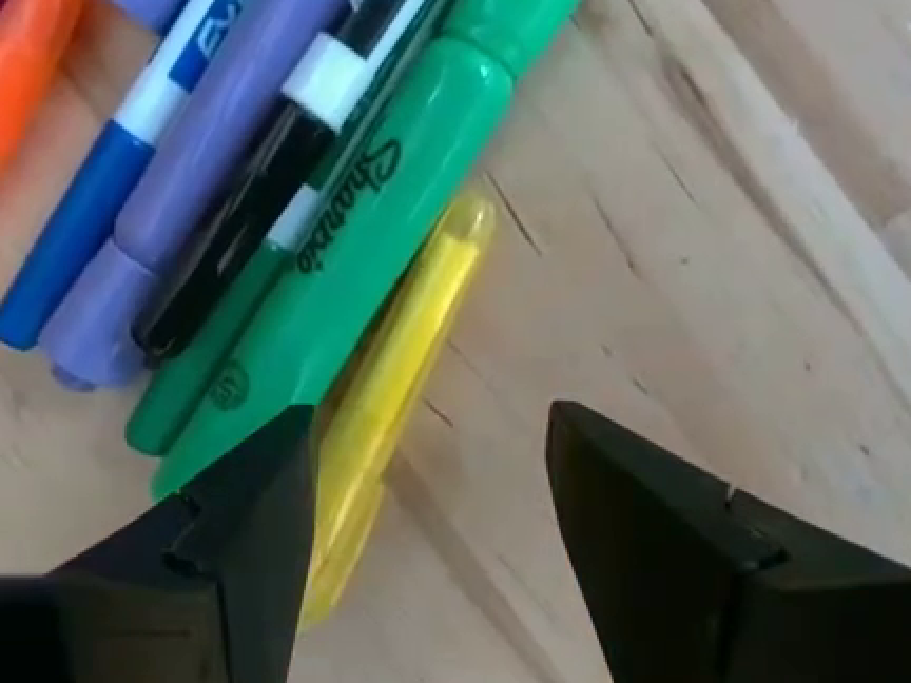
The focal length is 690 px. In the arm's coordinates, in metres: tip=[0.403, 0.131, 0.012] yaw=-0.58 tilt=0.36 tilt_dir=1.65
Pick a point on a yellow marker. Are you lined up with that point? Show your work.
Yellow marker: at (395, 384)
Spot straight below the gripper: (453, 405)
Offset right in the image ≈ -0.010 m
Offset up in the image ≈ 0.004 m
Image right, in the arm's axes = (cos(yaw), sin(yaw)) = (cos(-0.58), sin(-0.58)) = (0.836, -0.548)
Image up, in the arm's axes = (-sin(yaw), cos(yaw)) = (0.548, 0.836)
Move = offset right · image right + offset up · image up = -0.010 · (0.836, -0.548) + 0.004 · (0.548, 0.836) = (-0.006, 0.009) m
New position = tip + move = (0.403, 0.131) + (-0.006, 0.009) = (0.397, 0.140) m
Distance to move = √((-0.006)² + 0.009²) = 0.011 m
Lined up (within 0.02 m)? 0.011 < 0.02, so yes
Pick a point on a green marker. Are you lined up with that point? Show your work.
Green marker: at (363, 249)
Spot straight below the gripper: (453, 405)
Offset right in the image ≈ -0.013 m
Offset up in the image ≈ 0.029 m
Image right, in the arm's axes = (cos(yaw), sin(yaw)) = (cos(-0.58), sin(-0.58)) = (0.836, -0.548)
Image up, in the arm's axes = (-sin(yaw), cos(yaw)) = (0.548, 0.836)
Move = offset right · image right + offset up · image up = -0.013 · (0.836, -0.548) + 0.029 · (0.548, 0.836) = (0.005, 0.031) m
New position = tip + move = (0.403, 0.131) + (0.005, 0.031) = (0.408, 0.162) m
Distance to move = √(0.005² + 0.031²) = 0.031 m
Lined up (within 0.02 m)? 0.031 ≥ 0.02, so no
